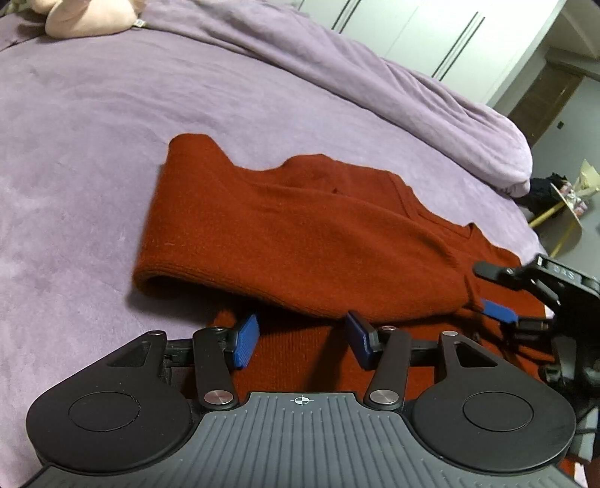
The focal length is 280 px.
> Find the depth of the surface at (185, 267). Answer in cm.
11.9 cm.
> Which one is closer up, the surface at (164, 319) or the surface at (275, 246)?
The surface at (164, 319).
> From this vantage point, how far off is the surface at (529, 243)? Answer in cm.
58.2 cm.
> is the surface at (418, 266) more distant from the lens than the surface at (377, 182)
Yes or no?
No.
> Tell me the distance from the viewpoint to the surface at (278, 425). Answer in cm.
5.3 cm.
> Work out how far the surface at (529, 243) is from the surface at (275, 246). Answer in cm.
76.6 cm.
